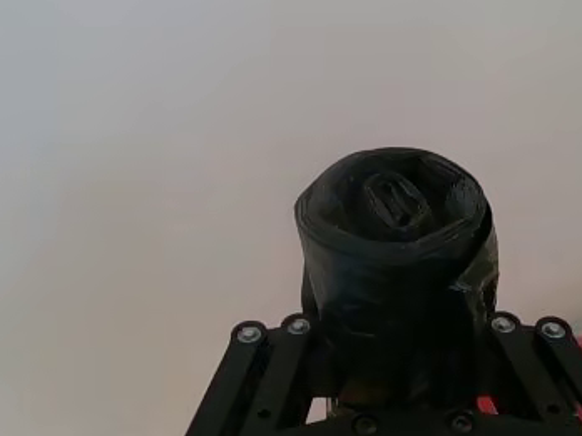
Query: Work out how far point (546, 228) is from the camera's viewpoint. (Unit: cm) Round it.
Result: I'd say 52 centimeters.
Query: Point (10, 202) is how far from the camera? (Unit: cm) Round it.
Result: 36 centimeters, roughly.
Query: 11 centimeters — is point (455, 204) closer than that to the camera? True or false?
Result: False.
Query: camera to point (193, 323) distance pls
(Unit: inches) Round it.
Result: It's about 16 inches away.
